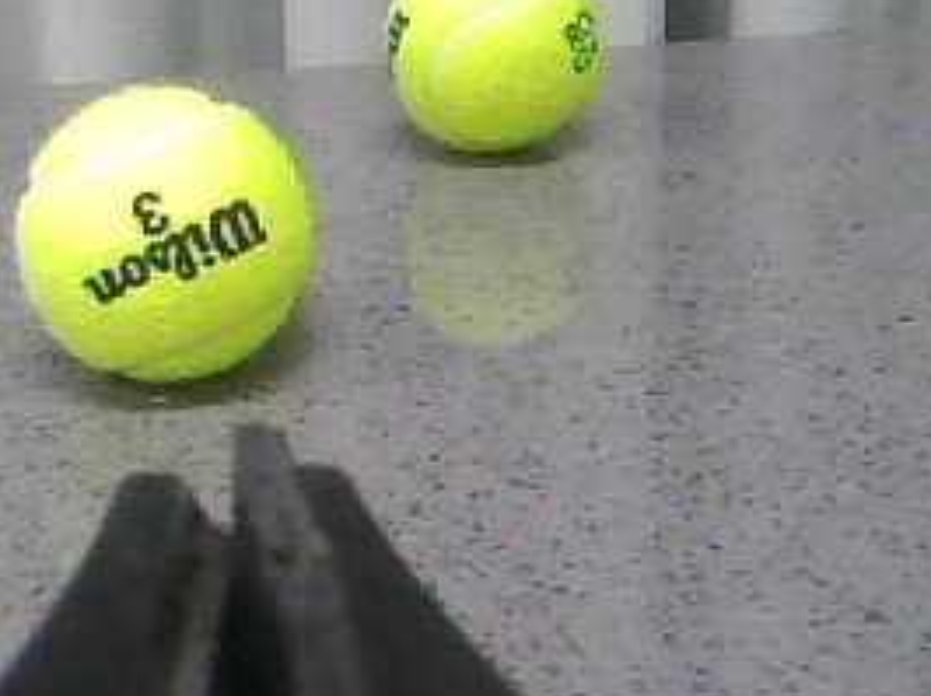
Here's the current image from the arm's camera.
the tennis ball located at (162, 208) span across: 65 mm
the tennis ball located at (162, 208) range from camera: 365 mm
